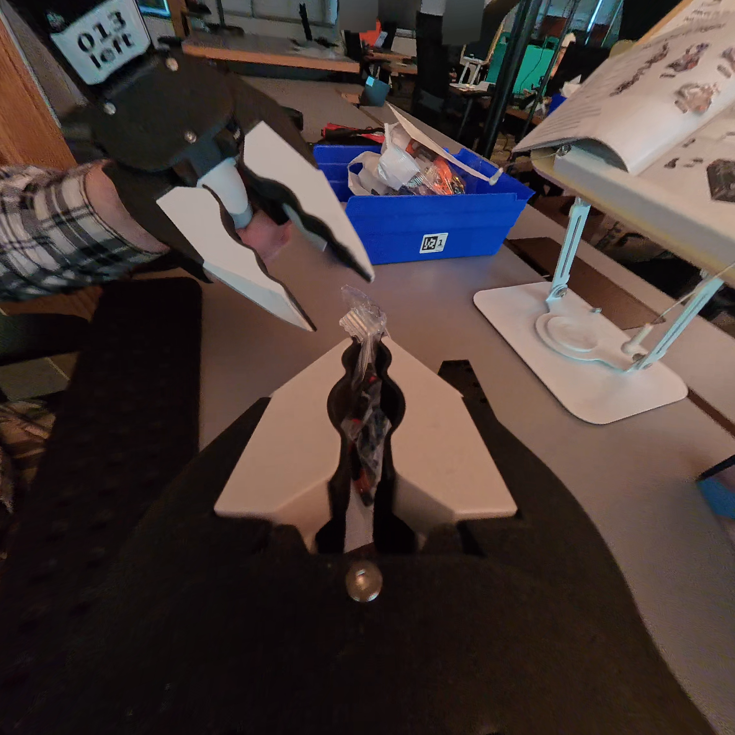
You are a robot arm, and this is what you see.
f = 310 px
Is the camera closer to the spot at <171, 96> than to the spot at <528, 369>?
Yes.
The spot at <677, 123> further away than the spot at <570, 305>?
No.
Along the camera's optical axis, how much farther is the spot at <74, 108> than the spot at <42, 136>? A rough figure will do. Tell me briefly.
Around 292 centimetres, I think.
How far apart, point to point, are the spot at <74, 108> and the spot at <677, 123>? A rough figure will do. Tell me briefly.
I get 539 centimetres.
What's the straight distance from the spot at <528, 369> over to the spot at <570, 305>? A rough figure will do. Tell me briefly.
I get 16 centimetres.
